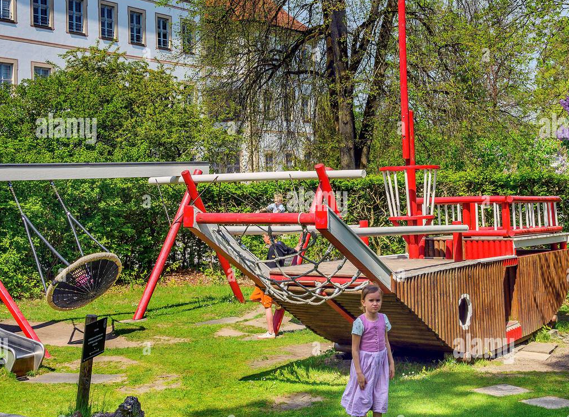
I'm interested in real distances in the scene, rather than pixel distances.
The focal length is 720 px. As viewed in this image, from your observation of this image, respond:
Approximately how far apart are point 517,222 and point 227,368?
7290 millimetres

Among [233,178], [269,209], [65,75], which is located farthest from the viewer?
[65,75]

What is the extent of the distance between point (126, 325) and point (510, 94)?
14.0 meters

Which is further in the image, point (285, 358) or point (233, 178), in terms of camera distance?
point (285, 358)

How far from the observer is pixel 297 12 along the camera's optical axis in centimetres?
2093

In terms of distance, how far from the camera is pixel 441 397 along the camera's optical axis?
26.8 ft

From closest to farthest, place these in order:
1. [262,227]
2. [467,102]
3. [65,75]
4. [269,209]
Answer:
[262,227] → [269,209] → [467,102] → [65,75]

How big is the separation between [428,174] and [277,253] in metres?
2.83

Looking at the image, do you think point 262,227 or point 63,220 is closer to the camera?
point 262,227

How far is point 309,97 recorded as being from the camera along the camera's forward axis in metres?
21.6

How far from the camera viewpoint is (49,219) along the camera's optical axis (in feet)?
55.7

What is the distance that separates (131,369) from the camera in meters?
10.3

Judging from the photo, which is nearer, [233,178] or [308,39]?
[233,178]

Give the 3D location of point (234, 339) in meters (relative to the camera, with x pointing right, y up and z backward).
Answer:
(-0.87, -2.28, -12.49)

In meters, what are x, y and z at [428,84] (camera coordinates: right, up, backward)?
(3.98, 3.42, -19.88)

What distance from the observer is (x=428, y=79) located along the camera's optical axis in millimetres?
19963

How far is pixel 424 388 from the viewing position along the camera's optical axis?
867 cm

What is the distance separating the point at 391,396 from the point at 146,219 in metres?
12.3

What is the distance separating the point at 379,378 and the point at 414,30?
15583mm

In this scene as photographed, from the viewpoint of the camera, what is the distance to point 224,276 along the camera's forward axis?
1927 cm

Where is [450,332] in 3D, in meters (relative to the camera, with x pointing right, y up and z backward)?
(2.24, -1.67, -9.62)

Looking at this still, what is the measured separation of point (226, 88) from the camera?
70.9ft

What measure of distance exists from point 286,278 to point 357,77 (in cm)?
1267
